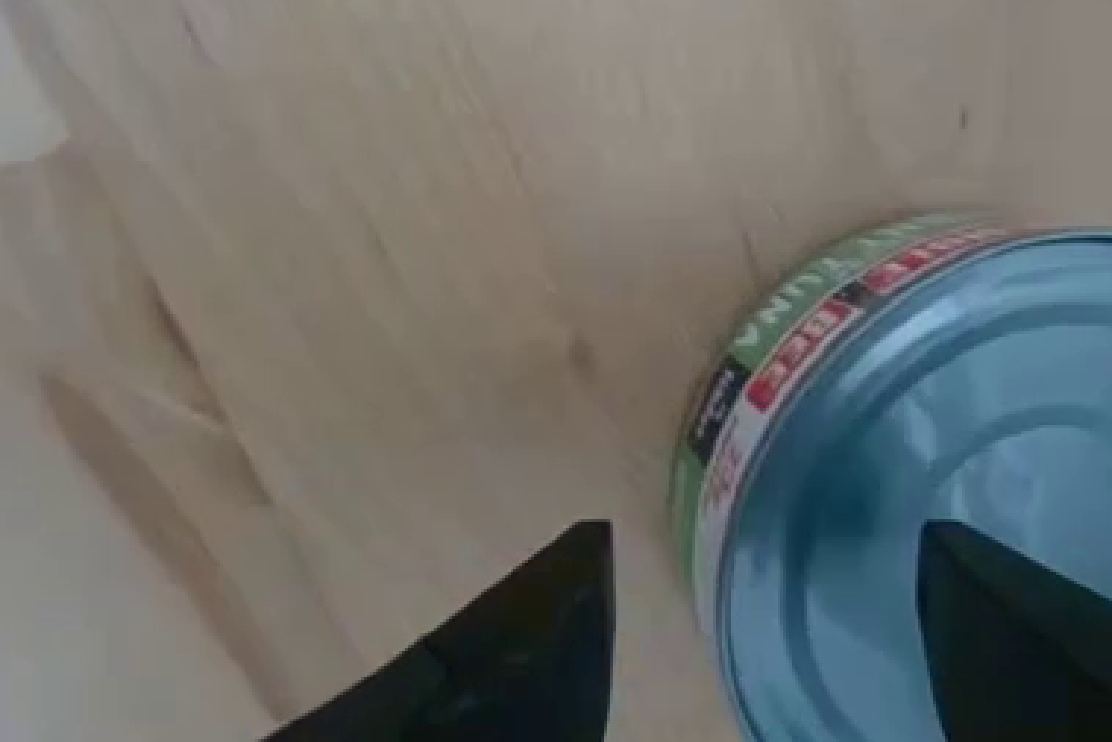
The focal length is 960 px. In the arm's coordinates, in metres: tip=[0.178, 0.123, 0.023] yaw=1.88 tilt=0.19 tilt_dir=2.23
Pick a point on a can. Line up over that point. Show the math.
Can: at (1040, 388)
Spot straight below the gripper: (766, 548)
Offset right in the image: about 0.034 m
Offset up in the image: about 0.018 m
Image right, in the arm's axes = (cos(yaw), sin(yaw)) = (cos(1.88), sin(1.88)) = (-0.304, 0.953)
Image up, in the arm's axes = (-sin(yaw), cos(yaw)) = (-0.953, -0.304)
Move = offset right * image right + offset up * image up = 0.034 * (-0.304, 0.953) + 0.018 * (-0.953, -0.304) = (-0.027, 0.027) m
Target = tip + move = (0.178, 0.123) + (-0.027, 0.027) = (0.151, 0.150) m
Length of the move = sqrt((-0.027)^2 + 0.027^2) = 0.038 m
Lined up already (within 0.02 m)? 0.038 >= 0.02, so no
